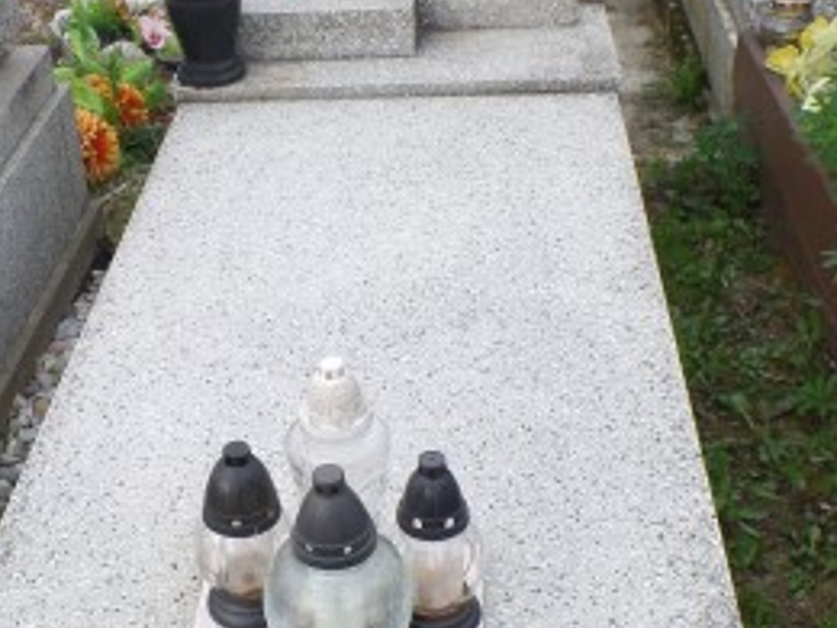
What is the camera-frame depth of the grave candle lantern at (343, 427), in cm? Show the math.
Edge pixels: (326, 355), (383, 519)
Physical span parallel to the image plane ≈ 21.1 cm
Span in the image = sqrt((383 - 326)^2 + (519 - 355)^2) = 174 px
Focal length ≈ 1370 px
Distance = focal length * physical span / span in the image = 1370 * 21.1 / 174 = 166.1 cm
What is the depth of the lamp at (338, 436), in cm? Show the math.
Edge pixels: (330, 354), (383, 519)
Physical span parallel to the image plane ≈ 21.1 cm
Span in the image = sqrt((383 - 330)^2 + (519 - 354)^2) = 173 px
Distance = focal length * physical span / span in the image = 1370 * 21.1 / 173 = 167.1 cm
